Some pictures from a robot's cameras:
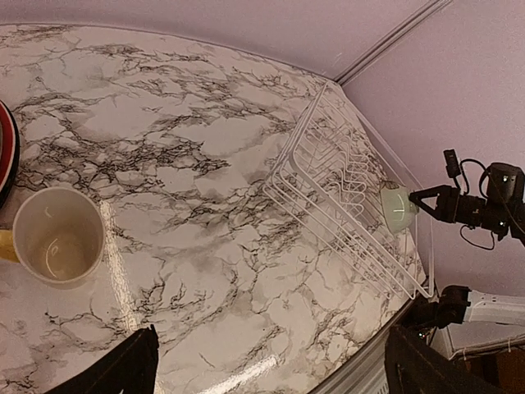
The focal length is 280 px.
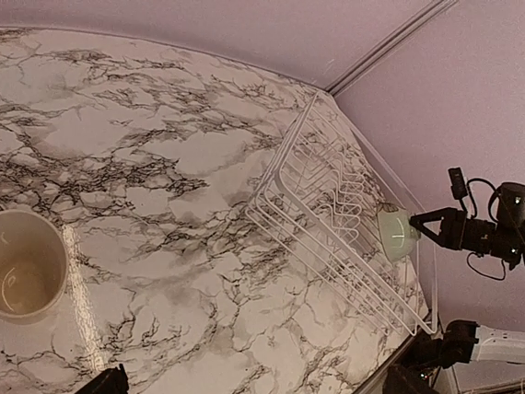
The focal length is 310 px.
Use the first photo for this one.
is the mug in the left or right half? left
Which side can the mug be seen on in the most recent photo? left
